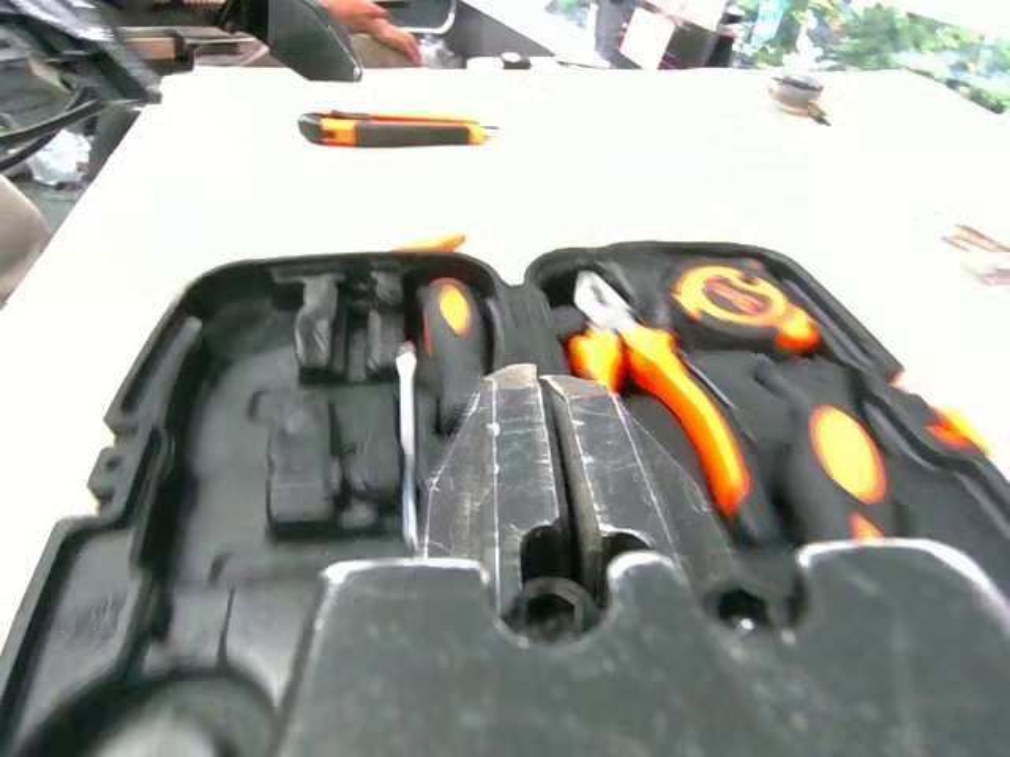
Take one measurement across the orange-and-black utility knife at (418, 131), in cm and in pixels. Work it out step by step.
Actual span ≈ 13.8 cm
Edge pixels: (298, 127), (486, 134)
Span in the image = √((486 - 298)² + (134 - 127)²) = 188 px
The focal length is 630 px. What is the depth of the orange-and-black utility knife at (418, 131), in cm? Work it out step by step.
Depth = focal length × actual span / span in the image = 630 × 13.8 / 188 = 46.2 cm
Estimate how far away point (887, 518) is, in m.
0.193
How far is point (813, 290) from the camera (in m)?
0.281
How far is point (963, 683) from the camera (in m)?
0.042
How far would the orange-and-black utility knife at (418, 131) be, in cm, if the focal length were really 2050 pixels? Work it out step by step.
Depth = focal length × actual span / span in the image = 2050 × 13.8 / 188 = 150.5 cm
